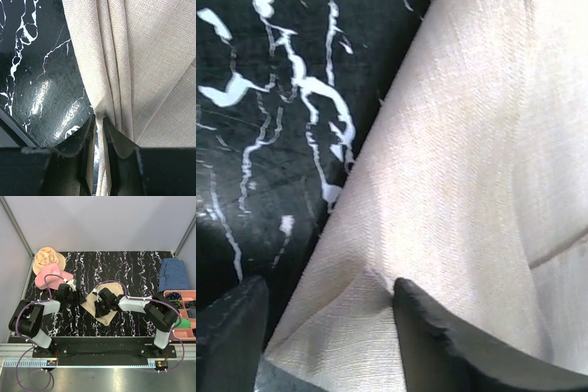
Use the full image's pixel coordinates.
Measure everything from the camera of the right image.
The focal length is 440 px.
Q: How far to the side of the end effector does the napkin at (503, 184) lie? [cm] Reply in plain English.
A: The left/right displacement of the napkin at (503, 184) relative to the tool tip is 7.8cm right.
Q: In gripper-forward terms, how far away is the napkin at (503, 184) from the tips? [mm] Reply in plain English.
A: For the fingertips to be even with the napkin at (503, 184), the arm must advance 65mm.
